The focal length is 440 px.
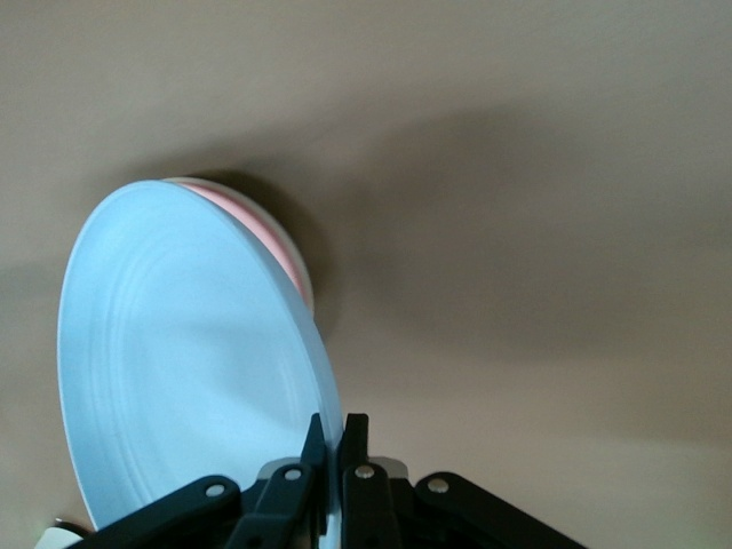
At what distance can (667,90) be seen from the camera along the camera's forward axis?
0.850 ft

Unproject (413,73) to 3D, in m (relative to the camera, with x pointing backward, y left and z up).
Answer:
(-0.293, -0.030, 0.135)

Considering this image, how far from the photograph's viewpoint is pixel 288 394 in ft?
0.638

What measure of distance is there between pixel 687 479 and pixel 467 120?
35.7 centimetres

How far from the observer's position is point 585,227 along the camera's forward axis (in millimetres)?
307

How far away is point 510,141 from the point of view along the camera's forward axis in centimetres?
29.5

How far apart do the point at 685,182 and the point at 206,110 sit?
0.343 meters

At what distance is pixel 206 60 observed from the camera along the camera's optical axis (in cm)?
32.8

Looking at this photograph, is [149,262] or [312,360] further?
[149,262]

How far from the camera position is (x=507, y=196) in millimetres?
312

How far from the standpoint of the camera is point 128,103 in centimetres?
36.2

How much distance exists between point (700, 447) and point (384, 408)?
268 millimetres

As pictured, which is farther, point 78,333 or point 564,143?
point 564,143

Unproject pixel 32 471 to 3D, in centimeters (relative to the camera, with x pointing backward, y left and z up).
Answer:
(-63.8, 48.9, -28.4)

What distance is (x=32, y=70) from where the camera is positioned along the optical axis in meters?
0.373

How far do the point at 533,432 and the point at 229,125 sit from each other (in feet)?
1.221

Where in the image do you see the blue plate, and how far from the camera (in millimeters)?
(184,367), 222 millimeters

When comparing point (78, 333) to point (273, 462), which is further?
point (78, 333)
